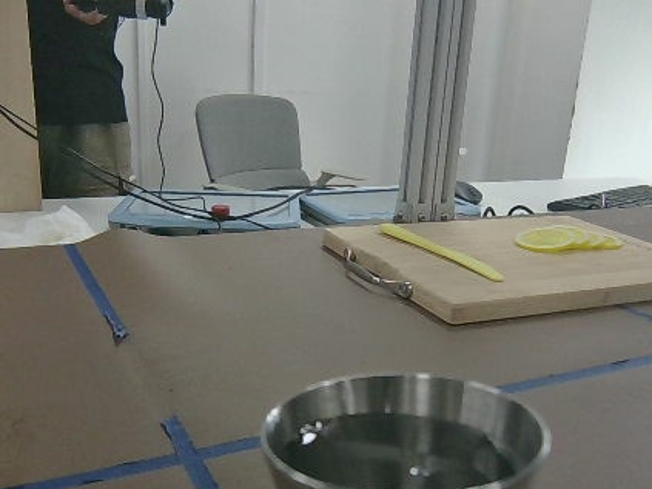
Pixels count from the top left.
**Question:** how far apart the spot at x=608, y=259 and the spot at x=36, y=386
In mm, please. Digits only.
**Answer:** 514

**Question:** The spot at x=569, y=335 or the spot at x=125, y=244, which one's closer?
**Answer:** spot at x=569, y=335

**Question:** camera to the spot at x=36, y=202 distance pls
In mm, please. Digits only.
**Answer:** 1238

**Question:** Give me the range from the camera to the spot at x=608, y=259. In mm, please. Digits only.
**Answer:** 677

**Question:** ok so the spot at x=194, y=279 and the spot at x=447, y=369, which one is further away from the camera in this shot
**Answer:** spot at x=194, y=279

